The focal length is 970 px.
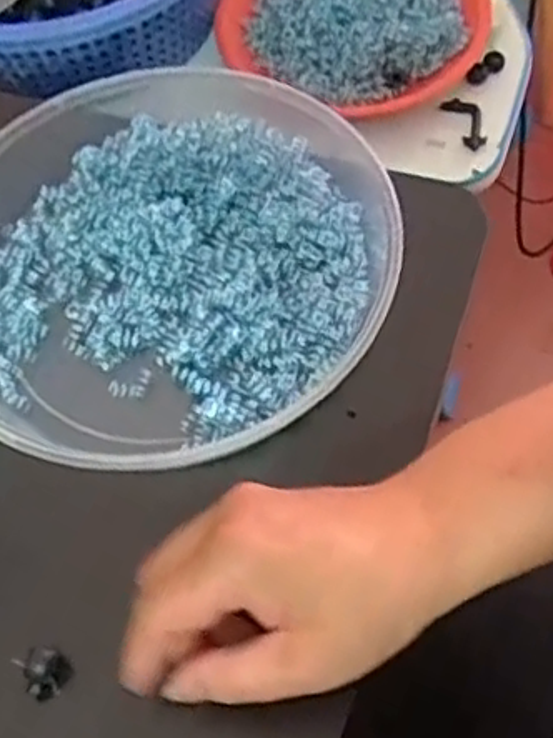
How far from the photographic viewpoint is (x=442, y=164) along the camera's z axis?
0.634 metres

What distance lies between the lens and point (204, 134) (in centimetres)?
50.5

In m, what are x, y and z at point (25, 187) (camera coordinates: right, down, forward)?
(-0.132, -0.096, 0.519)

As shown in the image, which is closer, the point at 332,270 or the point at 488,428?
the point at 488,428

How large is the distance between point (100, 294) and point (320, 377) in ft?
0.410

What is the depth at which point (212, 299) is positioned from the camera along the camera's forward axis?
472mm

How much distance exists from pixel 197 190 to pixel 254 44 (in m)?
0.244

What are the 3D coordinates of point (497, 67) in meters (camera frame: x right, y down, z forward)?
(0.155, -0.212, 0.667)

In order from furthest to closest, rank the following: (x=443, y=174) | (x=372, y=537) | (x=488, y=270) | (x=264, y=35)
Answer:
1. (x=488, y=270)
2. (x=264, y=35)
3. (x=443, y=174)
4. (x=372, y=537)

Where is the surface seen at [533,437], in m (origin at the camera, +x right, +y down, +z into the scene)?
(0.100, 0.027, 0.371)

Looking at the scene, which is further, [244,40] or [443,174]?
[244,40]

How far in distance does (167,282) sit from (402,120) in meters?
0.241

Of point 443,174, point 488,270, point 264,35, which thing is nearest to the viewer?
point 443,174

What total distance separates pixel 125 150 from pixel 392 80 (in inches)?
9.29

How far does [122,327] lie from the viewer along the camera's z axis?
0.480 m

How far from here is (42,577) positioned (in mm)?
531

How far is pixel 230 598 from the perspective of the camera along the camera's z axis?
0.343 meters

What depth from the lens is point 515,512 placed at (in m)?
0.351

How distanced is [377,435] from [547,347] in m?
0.914

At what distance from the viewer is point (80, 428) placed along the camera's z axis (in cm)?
46.0

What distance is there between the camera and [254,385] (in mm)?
449

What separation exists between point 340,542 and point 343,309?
145mm

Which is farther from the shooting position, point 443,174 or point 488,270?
point 488,270
